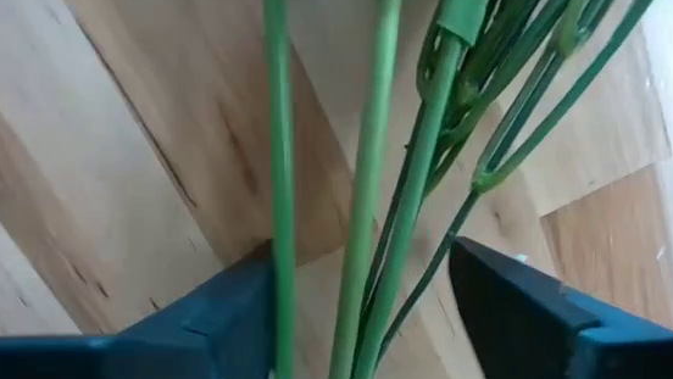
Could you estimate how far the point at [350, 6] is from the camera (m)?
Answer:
About 0.100 m.
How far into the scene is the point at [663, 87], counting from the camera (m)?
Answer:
About 0.114 m.
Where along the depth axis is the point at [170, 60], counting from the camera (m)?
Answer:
About 0.098 m.
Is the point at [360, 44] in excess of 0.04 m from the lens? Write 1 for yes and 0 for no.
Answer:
1
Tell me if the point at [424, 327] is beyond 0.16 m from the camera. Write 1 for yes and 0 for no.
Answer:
0
